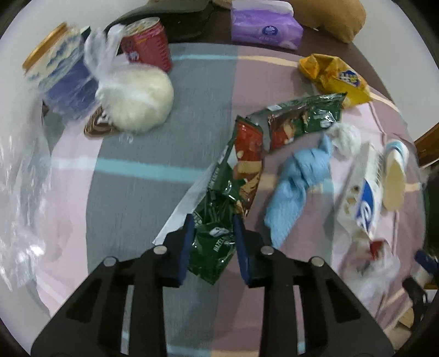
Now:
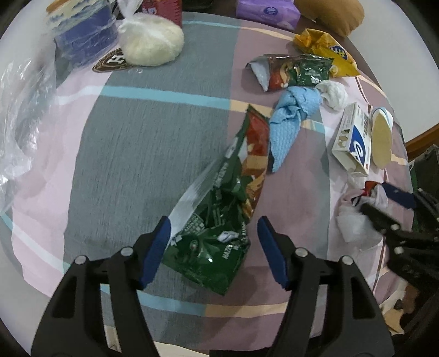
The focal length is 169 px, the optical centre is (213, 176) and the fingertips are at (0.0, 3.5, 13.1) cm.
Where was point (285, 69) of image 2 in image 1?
[290, 121]
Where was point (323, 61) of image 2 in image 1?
[335, 100]
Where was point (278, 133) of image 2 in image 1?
[278, 217]
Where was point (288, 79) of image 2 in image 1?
[294, 132]
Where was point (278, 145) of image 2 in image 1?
[278, 228]
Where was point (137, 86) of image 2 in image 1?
[129, 160]
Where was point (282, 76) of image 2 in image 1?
[286, 131]
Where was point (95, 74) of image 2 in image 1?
[87, 140]
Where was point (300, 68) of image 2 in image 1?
[308, 113]
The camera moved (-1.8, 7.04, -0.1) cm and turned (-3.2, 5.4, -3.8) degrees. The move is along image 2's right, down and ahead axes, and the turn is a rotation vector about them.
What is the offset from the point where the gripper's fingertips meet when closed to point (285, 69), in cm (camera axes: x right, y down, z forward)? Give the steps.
In image 1: (290, 121)
Lens distortion: too large to triangulate
Depth by eye ~ 15.9 cm
Right of the camera ~ 8.7 cm
Down from the camera ~ -12.9 cm
From the fingertips = (right, down, depth) - fingertips = (8.7, -12.9, 15.9) - (0.0, 3.5, 13.1) = (8.7, -16.4, 2.8) cm
Would the fingertips close on that exact spot? no
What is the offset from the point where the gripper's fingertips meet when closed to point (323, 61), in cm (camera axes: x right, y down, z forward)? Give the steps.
In image 1: (335, 100)
Lens distortion: too large to triangulate
Depth by eye ~ 16.3 cm
Right of the camera ~ 16.2 cm
Down from the camera ~ -16.9 cm
From the fingertips = (right, down, depth) - fingertips = (16.2, -16.9, 16.3) - (0.0, 3.5, 13.1) = (16.2, -20.4, 3.2) cm
Would the fingertips close on that exact spot? no
